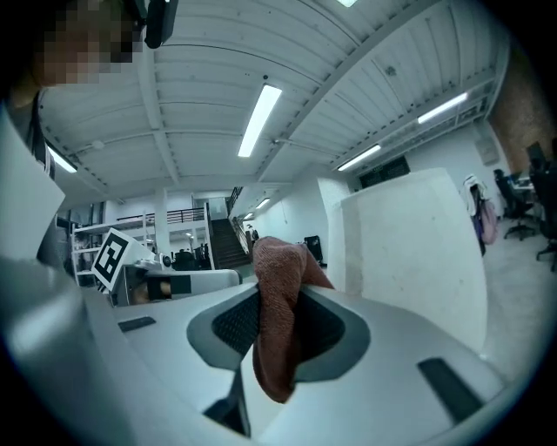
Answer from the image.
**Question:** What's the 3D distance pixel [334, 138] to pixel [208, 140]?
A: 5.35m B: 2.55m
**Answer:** B

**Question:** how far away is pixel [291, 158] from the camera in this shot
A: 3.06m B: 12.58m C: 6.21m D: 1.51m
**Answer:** A

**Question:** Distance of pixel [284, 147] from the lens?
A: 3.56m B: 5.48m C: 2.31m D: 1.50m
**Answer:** C

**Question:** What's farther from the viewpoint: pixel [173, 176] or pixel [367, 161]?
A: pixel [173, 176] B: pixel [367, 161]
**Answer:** B

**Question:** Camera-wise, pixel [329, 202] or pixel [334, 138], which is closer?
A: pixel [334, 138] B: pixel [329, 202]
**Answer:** A

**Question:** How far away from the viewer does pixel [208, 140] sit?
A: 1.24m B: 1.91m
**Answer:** B

